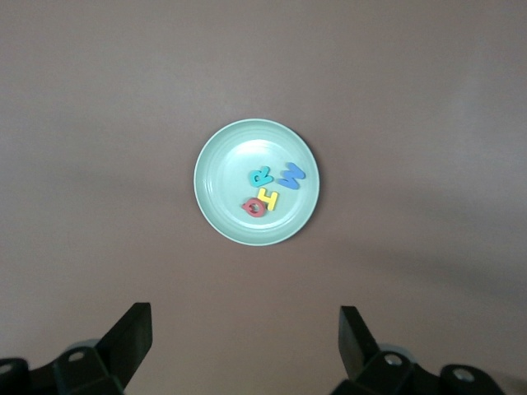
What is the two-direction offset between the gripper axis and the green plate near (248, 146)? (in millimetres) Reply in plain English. Aligning the claw with the green plate near (248, 146) in gripper coordinates takes 19 mm left and 119 mm up.
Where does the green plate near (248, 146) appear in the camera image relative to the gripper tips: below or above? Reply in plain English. The green plate near (248, 146) appears above the gripper tips in the camera image.
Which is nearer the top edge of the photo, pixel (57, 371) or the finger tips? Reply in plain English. The finger tips are closer to the top edge than pixel (57, 371).
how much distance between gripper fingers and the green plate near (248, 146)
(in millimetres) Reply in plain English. The green plate is located 378 mm from the end effector's fingertips.
